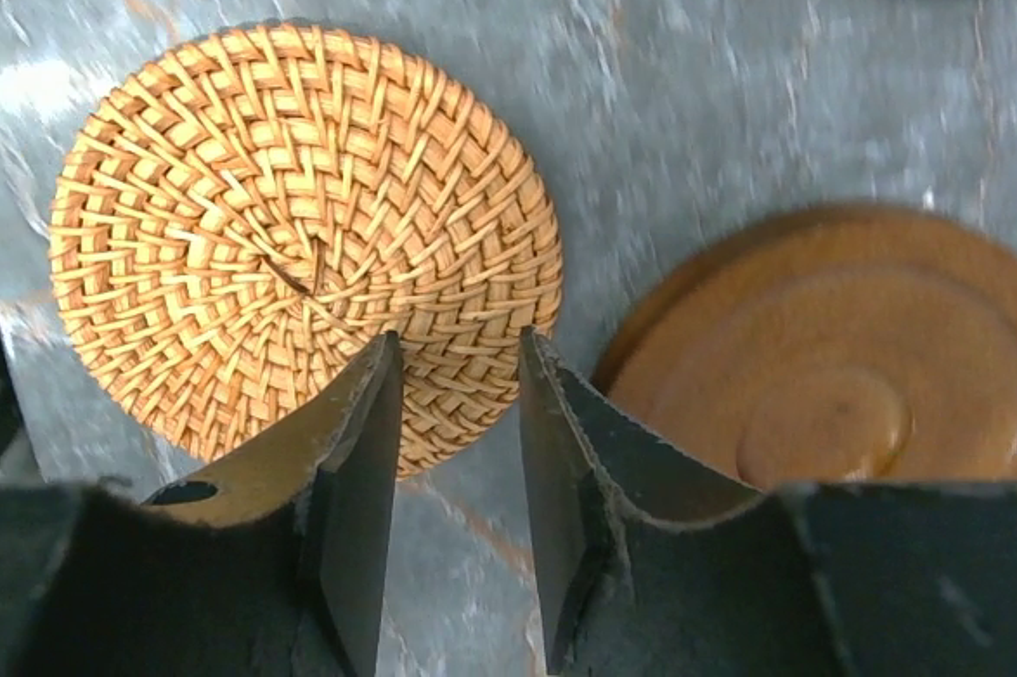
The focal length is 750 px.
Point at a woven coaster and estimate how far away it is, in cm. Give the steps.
Location: (305, 208)
Edge pixels: (50, 227), (559, 267)
Size in the image = sqrt((559 - 50)^2 + (267 - 227)^2) = 511 px
Real size ≈ 9.3 cm
Distance from the camera = focal length * real size / size in the image = 750 * 9.3 / 511 = 13.6 cm
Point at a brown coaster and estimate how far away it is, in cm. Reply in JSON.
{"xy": [846, 348], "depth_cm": 15.7}
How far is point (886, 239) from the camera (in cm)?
14.8
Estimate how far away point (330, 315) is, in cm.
14.3
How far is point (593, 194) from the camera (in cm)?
14.4
